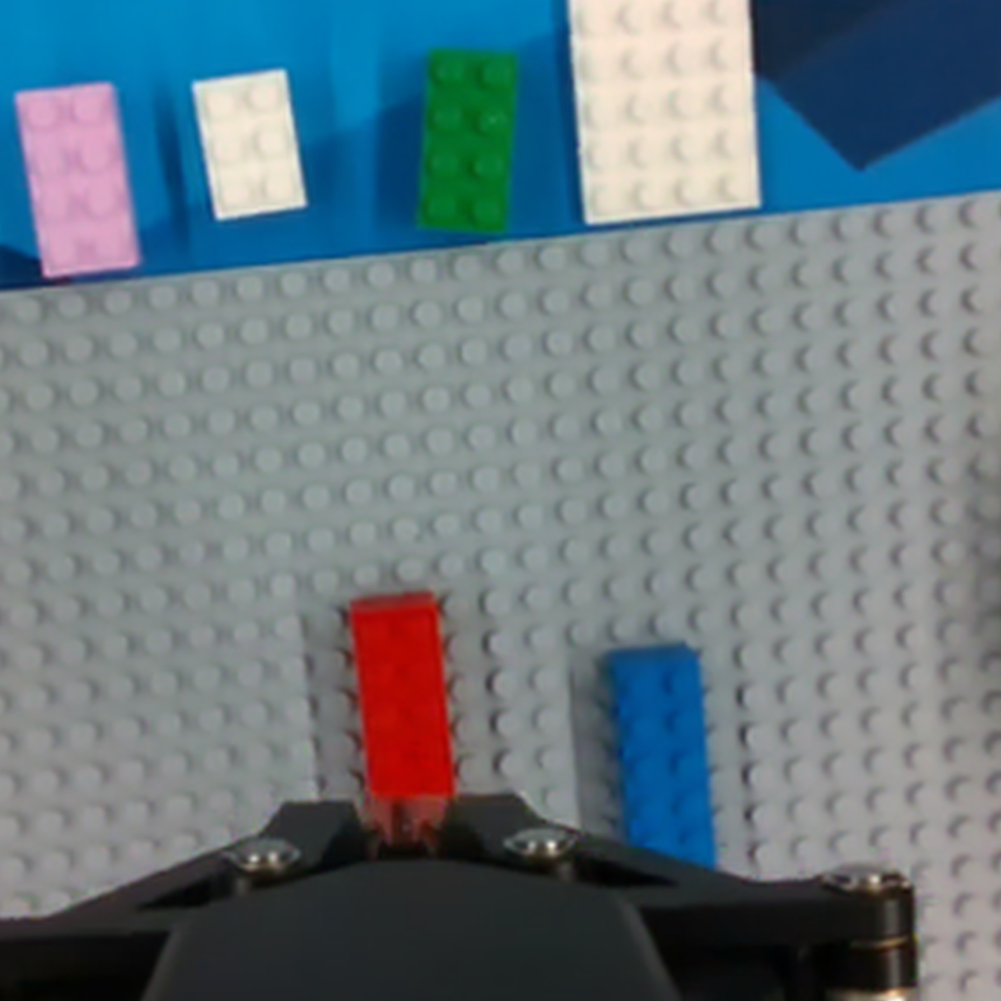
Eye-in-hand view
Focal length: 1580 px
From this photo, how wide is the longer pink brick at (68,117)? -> 1.6 centimeters.
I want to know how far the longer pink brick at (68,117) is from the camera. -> 27.8 centimeters.
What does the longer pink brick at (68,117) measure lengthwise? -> 3.2 centimeters.
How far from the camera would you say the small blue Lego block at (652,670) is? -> 29.4 centimeters.
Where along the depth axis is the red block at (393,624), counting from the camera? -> 29.1 centimeters.
